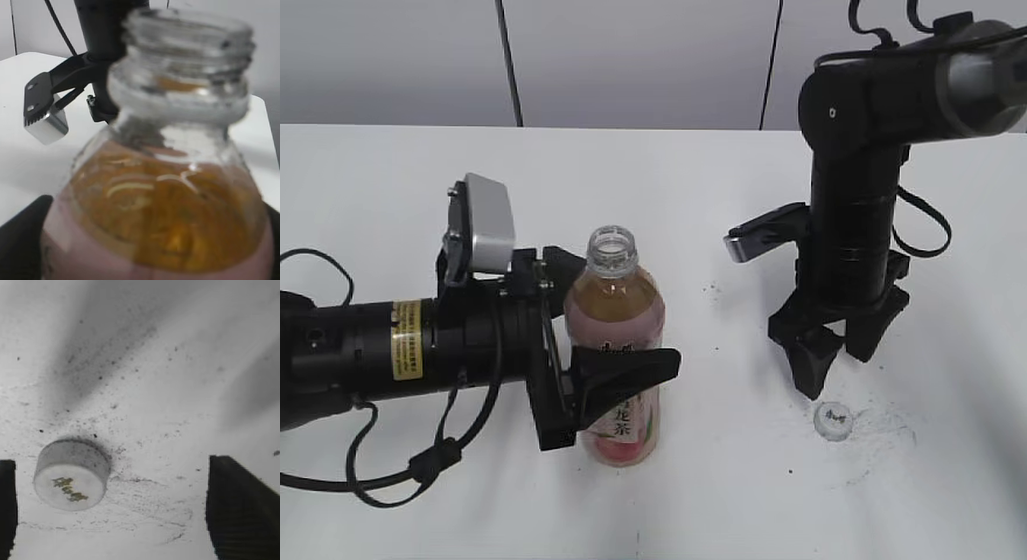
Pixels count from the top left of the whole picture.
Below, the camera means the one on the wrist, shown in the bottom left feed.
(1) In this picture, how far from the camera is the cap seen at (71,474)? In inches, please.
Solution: About 5.5 in.
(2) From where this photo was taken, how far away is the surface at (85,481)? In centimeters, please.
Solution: About 14.1 cm.
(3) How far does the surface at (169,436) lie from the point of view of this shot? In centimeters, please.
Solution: About 14.0 cm.
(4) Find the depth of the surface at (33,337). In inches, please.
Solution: About 4.6 in.
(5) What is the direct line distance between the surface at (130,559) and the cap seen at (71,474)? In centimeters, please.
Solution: About 8.0 cm.
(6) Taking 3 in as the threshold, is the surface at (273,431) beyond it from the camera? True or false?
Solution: True.
